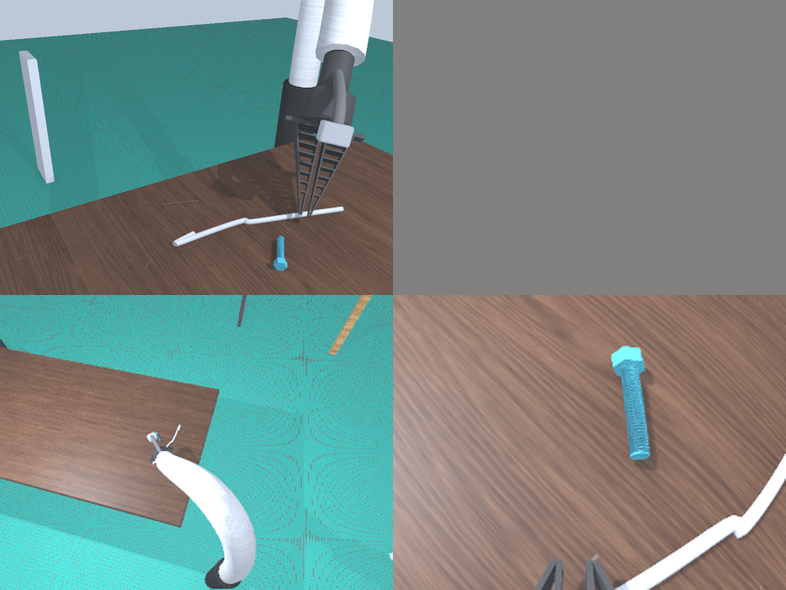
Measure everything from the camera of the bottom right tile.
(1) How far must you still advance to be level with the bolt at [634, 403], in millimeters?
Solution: Roughly 49 mm.
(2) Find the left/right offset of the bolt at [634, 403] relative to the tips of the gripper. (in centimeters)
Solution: 2.3 cm to the right.
